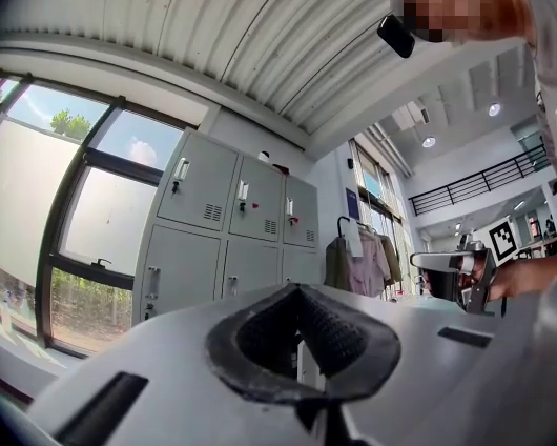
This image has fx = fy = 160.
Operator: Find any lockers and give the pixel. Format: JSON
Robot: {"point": [236, 227]}
